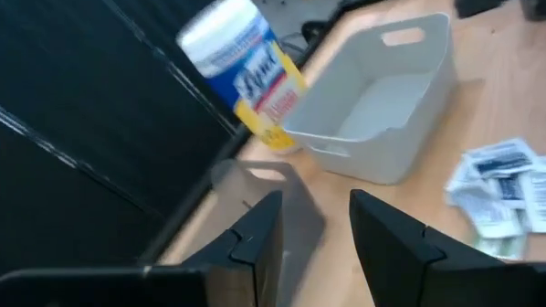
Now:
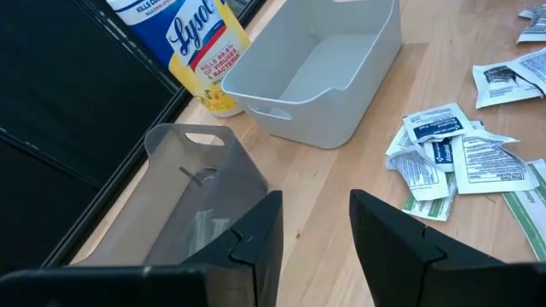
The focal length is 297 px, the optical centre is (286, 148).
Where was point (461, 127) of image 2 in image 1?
[529, 162]
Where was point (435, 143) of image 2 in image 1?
[500, 179]
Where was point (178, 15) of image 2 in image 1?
[245, 66]
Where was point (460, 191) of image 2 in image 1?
[533, 229]
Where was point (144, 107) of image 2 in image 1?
[204, 147]
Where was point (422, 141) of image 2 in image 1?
[485, 176]
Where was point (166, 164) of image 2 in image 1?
[230, 198]
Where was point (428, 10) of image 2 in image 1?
[484, 48]
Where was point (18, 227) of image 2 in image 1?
[93, 255]
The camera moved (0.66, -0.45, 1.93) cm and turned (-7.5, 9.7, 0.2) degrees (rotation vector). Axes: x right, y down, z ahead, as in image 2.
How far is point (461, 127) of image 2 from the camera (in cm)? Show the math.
Same point in image 1: (529, 162)
Lens distortion: small
With the camera's turn undone = (529, 162) rotated by (7.5, -9.7, -0.2) degrees = (455, 123)
Disparity in x = 455 - 461 = -6 px, too small to triangulate
Depth by eye ≈ 24.7 cm
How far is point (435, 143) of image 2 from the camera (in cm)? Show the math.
Same point in image 1: (500, 179)
Lens distortion: small
With the camera's turn undone = (500, 179) rotated by (7.5, -9.7, -0.2) degrees = (431, 138)
Disparity in y = 138 - 143 = -5 px, too small to triangulate
Depth by eye ≈ 25.3 cm
